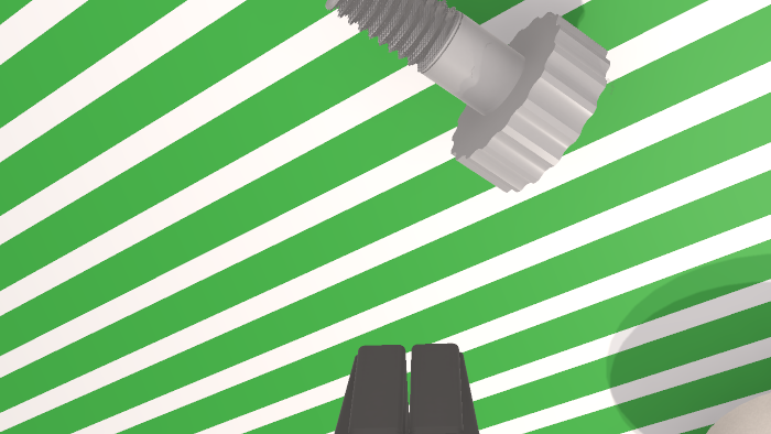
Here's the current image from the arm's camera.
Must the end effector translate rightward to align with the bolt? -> Yes.
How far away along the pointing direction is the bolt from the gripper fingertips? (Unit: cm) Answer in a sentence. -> The remaining forward travel before the fingers are even with the bolt is 9.5 centimetres.
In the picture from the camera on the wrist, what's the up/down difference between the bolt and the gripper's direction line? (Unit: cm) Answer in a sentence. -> In the tool frame, the up-or-down offset from the tool line to the bolt is 0.8 centimetres up.
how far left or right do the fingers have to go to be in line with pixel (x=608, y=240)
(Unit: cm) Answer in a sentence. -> To line the gripper up with pixel (x=608, y=240), it needs to move 5.1 centimetres right.
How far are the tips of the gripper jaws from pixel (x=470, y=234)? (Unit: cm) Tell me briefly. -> The distance from the fingertips to pixel (x=470, y=234) is 14.7 centimetres.
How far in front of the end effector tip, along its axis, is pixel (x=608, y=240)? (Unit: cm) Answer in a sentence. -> The gripper's remaining advance to be level with pixel (x=608, y=240) is 13.1 centimetres.
